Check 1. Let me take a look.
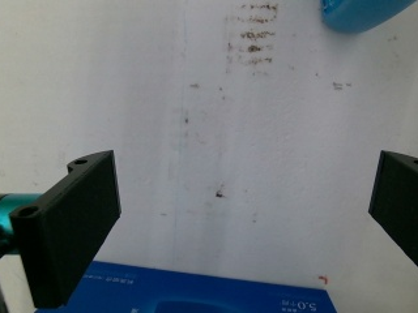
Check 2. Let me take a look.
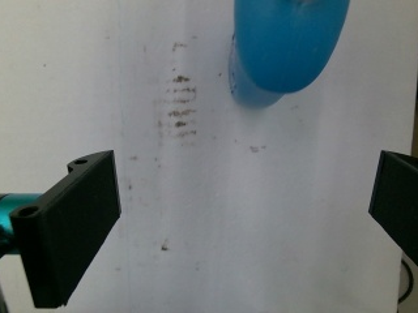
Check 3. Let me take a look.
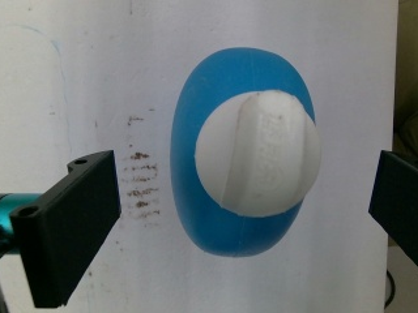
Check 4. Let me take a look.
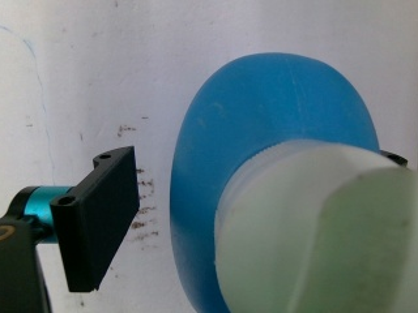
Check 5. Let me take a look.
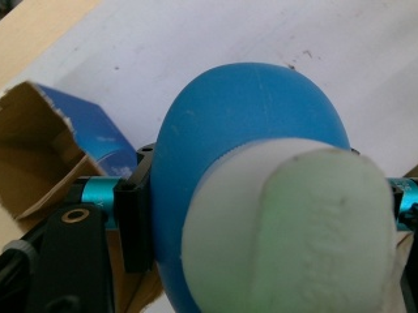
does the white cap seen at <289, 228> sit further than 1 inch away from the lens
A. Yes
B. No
A
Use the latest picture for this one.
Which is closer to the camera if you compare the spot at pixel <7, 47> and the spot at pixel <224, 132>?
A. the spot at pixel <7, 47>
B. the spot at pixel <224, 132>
B
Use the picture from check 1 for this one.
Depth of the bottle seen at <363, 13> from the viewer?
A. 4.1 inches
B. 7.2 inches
B
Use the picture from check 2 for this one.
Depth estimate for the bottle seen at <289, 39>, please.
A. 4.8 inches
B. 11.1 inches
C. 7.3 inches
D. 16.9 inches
A
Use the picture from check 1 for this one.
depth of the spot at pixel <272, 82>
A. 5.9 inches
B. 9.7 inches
B
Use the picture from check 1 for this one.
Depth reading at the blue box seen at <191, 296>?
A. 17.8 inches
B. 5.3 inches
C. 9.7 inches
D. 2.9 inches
C
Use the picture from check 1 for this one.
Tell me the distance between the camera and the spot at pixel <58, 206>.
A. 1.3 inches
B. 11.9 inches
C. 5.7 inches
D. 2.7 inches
D
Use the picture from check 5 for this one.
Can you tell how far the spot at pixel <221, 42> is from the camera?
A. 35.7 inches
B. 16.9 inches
B
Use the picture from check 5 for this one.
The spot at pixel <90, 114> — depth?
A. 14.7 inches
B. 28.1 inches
A
